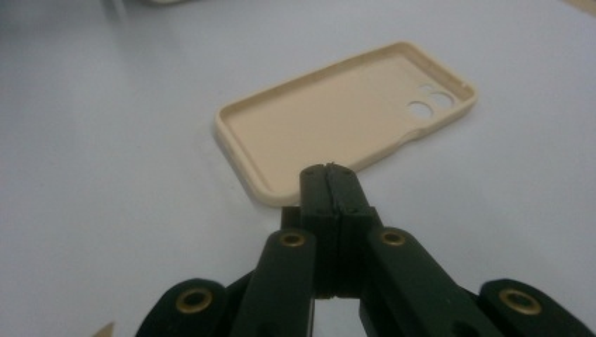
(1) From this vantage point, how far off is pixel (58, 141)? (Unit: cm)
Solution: Around 18.9 cm.
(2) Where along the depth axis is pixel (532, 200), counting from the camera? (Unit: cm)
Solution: The depth is 17.5 cm.
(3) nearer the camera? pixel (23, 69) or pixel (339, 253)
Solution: The closer one is pixel (339, 253).
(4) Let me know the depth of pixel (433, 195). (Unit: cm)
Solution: About 17.5 cm.
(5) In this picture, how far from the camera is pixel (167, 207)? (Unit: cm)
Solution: That's 16.6 cm.
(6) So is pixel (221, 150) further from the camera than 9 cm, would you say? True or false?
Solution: true
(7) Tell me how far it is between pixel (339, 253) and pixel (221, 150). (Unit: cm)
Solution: Close to 13.1 cm.
